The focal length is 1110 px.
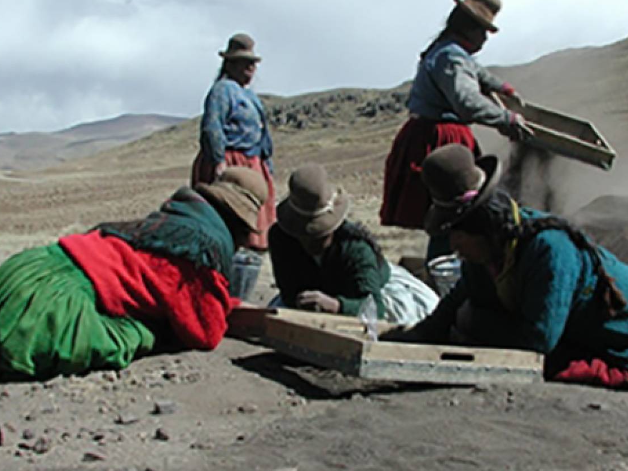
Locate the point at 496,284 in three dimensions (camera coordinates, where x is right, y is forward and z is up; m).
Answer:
(0.72, 4.34, -0.19)

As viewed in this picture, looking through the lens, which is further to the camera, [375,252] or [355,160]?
[355,160]

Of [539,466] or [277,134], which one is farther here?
[277,134]

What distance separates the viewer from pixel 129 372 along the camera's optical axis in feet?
15.9

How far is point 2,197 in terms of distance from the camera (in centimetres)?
2034

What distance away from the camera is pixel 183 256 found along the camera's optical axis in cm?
492

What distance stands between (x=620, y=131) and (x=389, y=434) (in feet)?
79.6

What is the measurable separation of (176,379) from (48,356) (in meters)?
0.54

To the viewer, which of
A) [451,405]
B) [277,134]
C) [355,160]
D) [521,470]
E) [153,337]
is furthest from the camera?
[277,134]

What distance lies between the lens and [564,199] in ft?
29.1

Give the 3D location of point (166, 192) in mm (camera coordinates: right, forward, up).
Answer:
(-2721, 20644, 801)

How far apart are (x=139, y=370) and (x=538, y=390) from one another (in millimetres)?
1746

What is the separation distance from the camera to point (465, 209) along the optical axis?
412 cm

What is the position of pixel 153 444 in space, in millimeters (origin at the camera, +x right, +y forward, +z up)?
(-543, 3780, -705)

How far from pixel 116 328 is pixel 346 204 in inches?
47.2

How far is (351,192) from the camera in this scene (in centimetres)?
1964

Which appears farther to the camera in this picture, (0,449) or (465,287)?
(465,287)

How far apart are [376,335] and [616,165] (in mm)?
14025

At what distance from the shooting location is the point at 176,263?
4.95 meters

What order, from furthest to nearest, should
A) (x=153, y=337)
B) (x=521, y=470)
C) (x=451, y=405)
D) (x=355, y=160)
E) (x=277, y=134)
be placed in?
(x=277, y=134)
(x=355, y=160)
(x=153, y=337)
(x=451, y=405)
(x=521, y=470)

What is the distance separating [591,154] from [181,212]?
9.70 feet

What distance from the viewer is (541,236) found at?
4.14 meters

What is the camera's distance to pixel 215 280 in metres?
5.05
